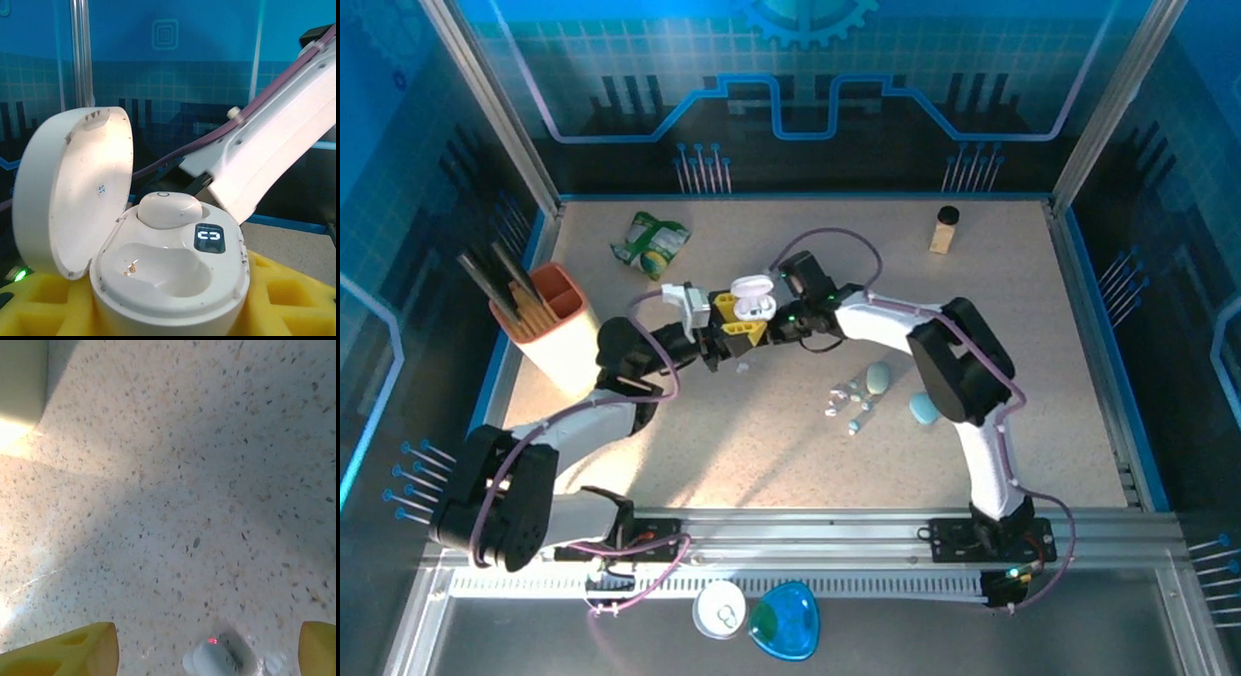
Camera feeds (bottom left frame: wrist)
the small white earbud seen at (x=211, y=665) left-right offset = 0.2 cm right.
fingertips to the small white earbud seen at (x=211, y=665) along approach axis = 3.0 cm.
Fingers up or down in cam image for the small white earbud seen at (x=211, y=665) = Down.
